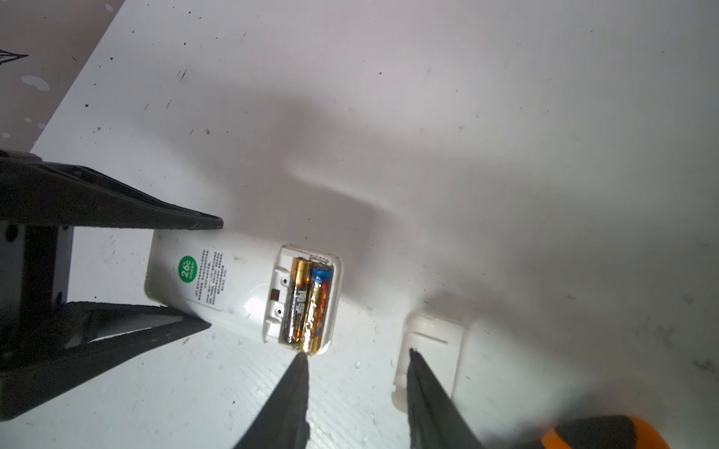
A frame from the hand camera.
Q: With y measured downward from the top of the image, whose center has the higher y number, the round green sticker located at (188, 265) or the screwdriver located at (603, 432)?
A: The screwdriver.
Q: Looking through the camera, which side of the screwdriver located at (603, 432) does the round green sticker located at (188, 265) not sit on, right or left?
A: Right.
Q: If the gripper must move away from the round green sticker located at (188, 265), should it shift right or left in this view?
A: Right.
